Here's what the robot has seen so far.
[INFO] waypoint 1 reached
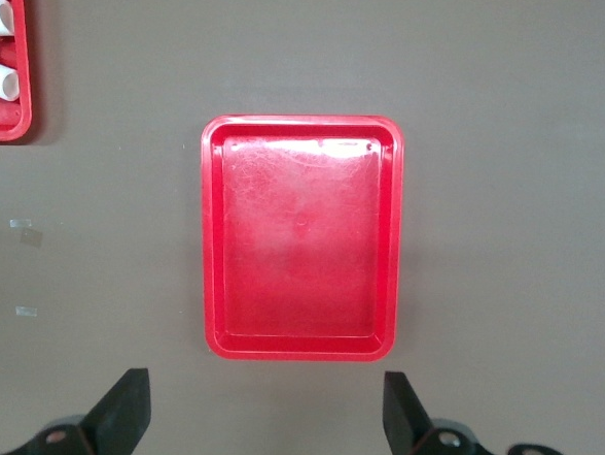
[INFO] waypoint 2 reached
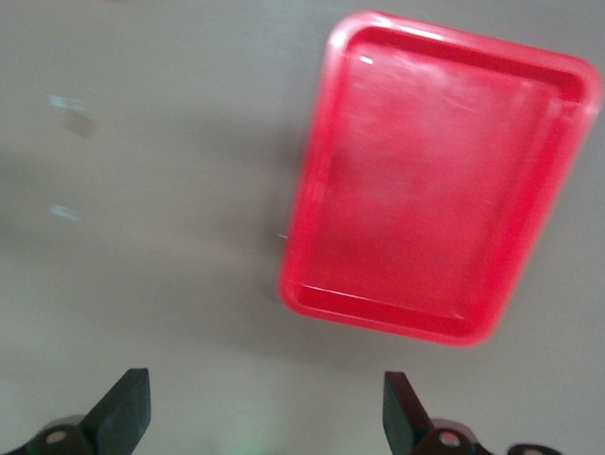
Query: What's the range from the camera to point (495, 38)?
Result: Approx. 39.7 cm.
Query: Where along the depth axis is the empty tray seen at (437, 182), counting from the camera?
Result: Approx. 44.8 cm.
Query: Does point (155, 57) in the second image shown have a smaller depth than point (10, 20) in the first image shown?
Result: Yes.
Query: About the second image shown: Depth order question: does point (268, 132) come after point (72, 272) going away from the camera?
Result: No.
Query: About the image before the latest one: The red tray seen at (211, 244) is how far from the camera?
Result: Approx. 53.5 cm.
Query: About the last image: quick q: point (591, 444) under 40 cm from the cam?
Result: No.
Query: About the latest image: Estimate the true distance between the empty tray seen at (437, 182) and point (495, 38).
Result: Approx. 15.1 cm.
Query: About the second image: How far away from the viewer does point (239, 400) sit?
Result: Approx. 57.7 cm.
